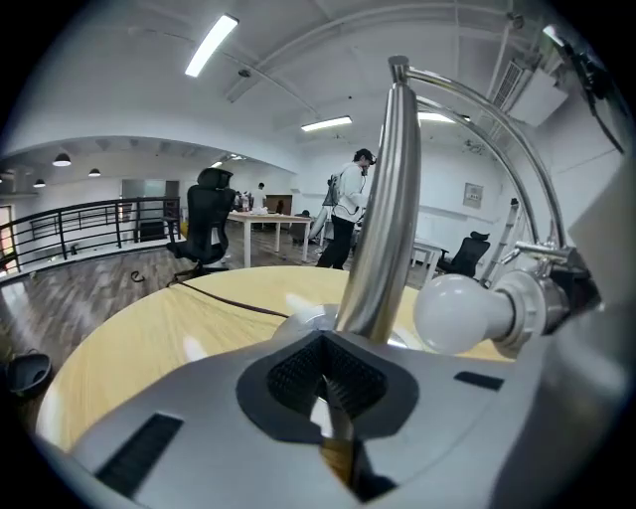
[request] Estimate how far from the lens pixel (283, 283) is. (Unit: metres) Answer in a sentence.
[reply] Measured from the camera, pixel (283, 283) is 0.30 m away.
[request] Does the gap between the lens and pixel (313, 260) exceed 1 m? Yes or no?
[reply] yes
[request] Depth to pixel (248, 123), please. (Unit: metres) Answer in a sentence.
[reply] The distance between the lens and pixel (248, 123) is 2.87 m.
